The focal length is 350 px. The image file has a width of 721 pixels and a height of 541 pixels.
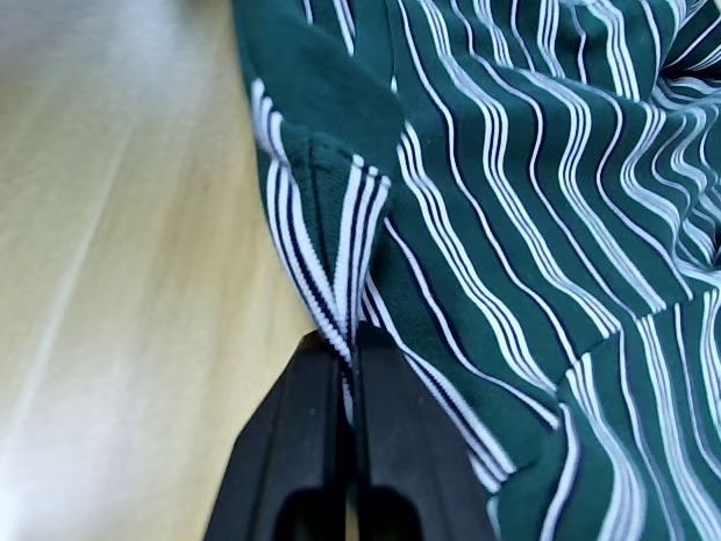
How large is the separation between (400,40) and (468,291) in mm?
130

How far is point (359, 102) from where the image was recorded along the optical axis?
14.0 centimetres

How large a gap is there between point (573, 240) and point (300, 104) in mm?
129

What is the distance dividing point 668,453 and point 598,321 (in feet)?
0.164

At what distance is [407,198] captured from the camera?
135mm

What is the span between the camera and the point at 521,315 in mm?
130

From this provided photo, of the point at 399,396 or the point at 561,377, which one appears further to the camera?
the point at 561,377

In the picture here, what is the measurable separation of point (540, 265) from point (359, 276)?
3.59 inches

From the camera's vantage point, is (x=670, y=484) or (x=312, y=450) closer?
(x=312, y=450)

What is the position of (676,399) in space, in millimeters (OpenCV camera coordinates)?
(121, 50, 133)

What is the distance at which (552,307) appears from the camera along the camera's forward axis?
0.138 m

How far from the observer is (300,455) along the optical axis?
58mm

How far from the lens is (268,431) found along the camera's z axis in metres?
0.062

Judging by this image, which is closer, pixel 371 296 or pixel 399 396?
pixel 399 396

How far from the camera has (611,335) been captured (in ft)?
0.455

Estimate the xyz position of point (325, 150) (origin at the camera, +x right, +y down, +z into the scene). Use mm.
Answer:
(-11, -36, 109)

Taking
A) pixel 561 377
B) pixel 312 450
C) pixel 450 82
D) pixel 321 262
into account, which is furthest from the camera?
pixel 450 82

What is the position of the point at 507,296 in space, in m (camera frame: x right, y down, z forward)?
(0.055, 0.010, 0.132)

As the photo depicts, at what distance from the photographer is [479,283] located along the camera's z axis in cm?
13.0

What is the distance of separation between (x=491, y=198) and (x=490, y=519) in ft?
0.423

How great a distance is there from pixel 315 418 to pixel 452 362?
0.059 metres

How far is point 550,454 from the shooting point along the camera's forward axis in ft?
0.335

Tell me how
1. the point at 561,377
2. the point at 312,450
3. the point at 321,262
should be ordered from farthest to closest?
the point at 561,377
the point at 321,262
the point at 312,450
